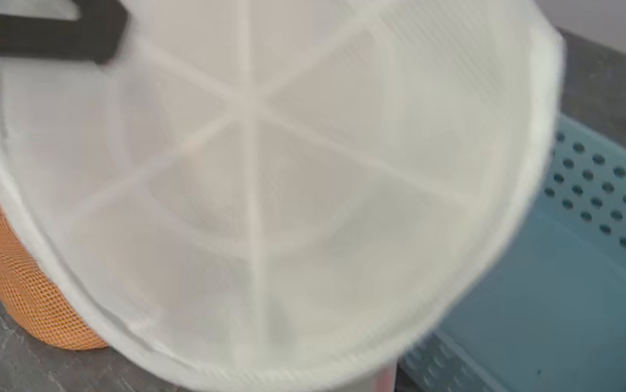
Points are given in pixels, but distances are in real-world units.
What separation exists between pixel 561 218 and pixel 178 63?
40.4cm

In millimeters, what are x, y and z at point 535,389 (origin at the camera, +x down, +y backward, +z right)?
(125, -421, 144)

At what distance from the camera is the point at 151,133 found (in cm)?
16.0

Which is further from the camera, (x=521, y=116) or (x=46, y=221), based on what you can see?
(x=521, y=116)

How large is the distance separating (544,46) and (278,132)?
70 mm

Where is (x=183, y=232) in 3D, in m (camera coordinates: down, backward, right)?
(0.011, -0.159, -0.041)

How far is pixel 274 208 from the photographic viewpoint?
0.546ft

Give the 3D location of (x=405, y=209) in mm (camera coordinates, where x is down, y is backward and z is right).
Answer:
(4, -162, 24)

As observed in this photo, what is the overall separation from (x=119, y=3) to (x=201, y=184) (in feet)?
0.188

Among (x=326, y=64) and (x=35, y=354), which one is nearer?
(x=326, y=64)

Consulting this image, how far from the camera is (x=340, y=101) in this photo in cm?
16.9

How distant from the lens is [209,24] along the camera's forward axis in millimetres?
162

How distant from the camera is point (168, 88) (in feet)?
0.529

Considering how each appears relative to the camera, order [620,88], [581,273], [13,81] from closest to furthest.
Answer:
1. [13,81]
2. [581,273]
3. [620,88]

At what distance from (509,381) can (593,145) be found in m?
0.171

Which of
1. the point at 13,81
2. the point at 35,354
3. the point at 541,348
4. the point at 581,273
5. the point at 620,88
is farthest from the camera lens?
the point at 620,88

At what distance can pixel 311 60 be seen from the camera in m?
0.168

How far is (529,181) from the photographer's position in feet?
0.507

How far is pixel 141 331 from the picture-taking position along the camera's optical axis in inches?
5.52

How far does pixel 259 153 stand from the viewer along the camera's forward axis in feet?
0.552

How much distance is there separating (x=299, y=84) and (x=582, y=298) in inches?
14.84

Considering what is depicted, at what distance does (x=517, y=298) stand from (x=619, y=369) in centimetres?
7.1
